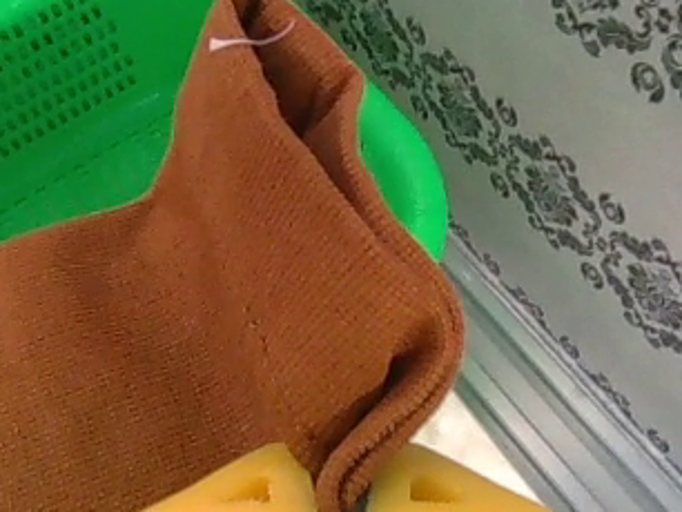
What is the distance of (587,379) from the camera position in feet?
1.460

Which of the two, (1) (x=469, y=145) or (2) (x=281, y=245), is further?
(1) (x=469, y=145)

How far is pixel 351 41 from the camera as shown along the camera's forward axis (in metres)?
0.463

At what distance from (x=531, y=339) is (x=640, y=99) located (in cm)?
20.2

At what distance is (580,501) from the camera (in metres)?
0.395

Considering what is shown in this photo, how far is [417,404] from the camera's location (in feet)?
0.287

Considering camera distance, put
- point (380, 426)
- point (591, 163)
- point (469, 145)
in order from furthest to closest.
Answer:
point (469, 145), point (591, 163), point (380, 426)

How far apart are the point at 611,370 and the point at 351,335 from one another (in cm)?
35.9

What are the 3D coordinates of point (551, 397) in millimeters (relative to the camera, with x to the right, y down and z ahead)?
(101, 67, 429)

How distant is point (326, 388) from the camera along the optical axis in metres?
0.093

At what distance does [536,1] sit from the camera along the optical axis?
29.0 cm

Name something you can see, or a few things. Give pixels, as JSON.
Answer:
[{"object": "short light thread", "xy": [257, 38]}]

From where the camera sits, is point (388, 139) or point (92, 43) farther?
point (92, 43)

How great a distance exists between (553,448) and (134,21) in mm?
305

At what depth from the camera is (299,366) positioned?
0.096m

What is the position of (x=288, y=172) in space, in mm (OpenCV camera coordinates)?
(-6, -9, 95)

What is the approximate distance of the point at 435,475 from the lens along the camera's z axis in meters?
0.086

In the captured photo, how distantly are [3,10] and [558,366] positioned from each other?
1.083 ft
